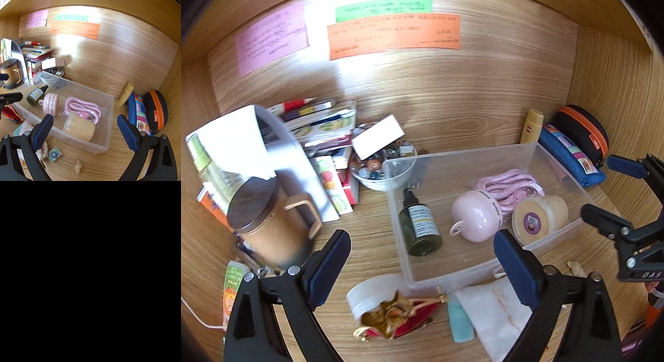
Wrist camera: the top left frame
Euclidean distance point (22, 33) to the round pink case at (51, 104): 47 cm
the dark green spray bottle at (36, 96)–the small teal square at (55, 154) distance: 17 cm
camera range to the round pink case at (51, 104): 19 cm
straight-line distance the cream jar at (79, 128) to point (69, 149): 8 cm
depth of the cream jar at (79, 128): 17 cm
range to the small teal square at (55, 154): 14 cm
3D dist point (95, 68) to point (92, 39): 12 cm
